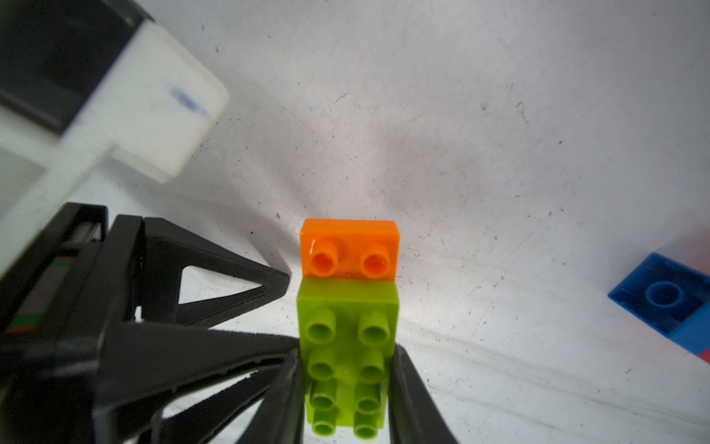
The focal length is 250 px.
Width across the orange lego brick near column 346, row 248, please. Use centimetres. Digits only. 1.9
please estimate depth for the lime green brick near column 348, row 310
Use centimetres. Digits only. 8.0
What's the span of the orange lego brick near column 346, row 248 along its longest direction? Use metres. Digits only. 0.033
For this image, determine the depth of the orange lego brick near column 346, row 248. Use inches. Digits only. 3.3
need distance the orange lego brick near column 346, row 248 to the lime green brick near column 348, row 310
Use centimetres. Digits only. 1.8
